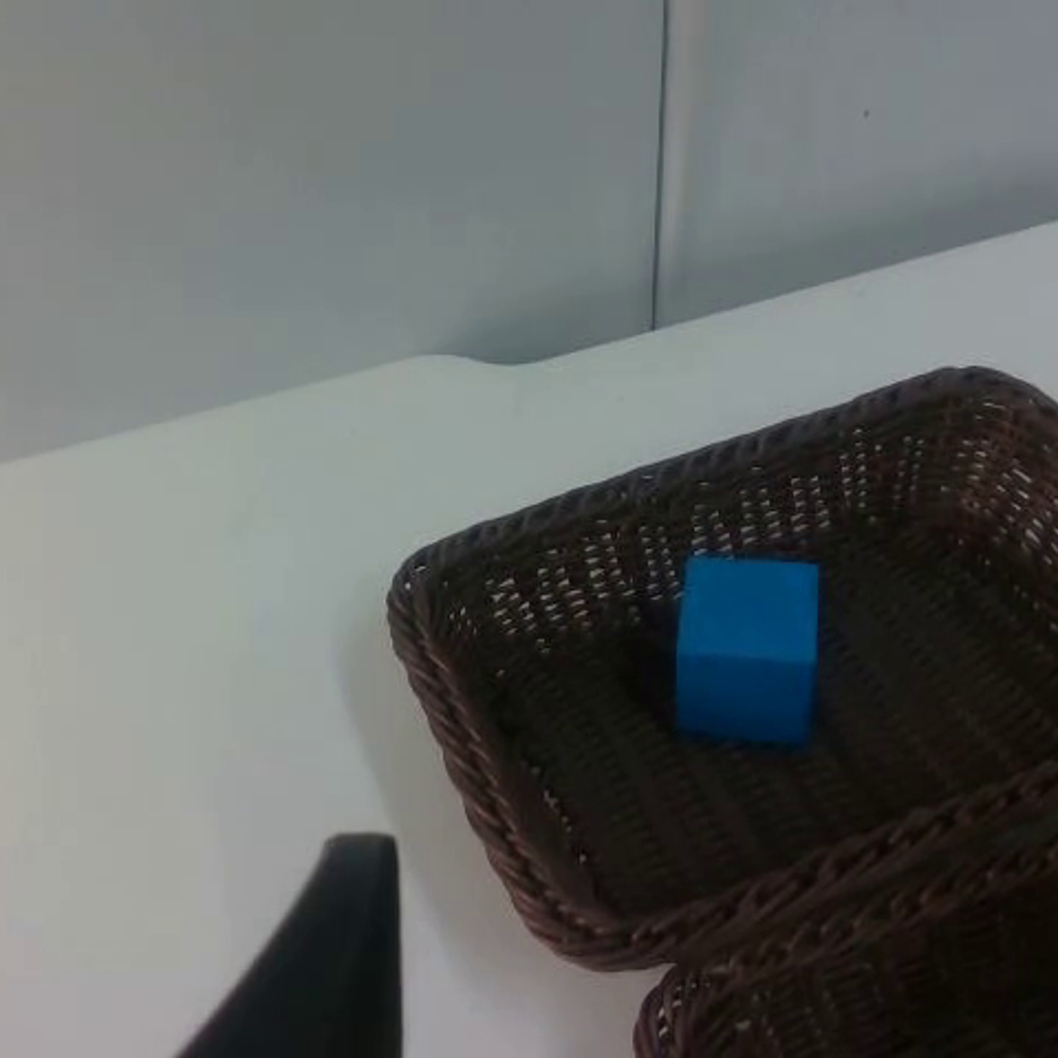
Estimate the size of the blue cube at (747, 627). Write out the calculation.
Physical size ~ 6.8 cm
Endpoints: (741, 738), (752, 560)
Size in pixels = sqrt((752 - 741)**2 + (738 - 560)**2) = 178 px
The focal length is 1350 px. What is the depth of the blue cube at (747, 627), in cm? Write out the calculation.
Depth = focal length * physical size / size in pixels = 1350 * 6.8 / 178 = 51.6 cm
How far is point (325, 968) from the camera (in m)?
0.110
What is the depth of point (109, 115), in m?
0.576
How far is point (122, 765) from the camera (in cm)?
56.6
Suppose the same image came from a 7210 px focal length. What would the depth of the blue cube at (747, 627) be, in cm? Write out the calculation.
Depth = focal length * physical size / size in pixels = 7210 * 6.8 / 178 = 275.4 cm
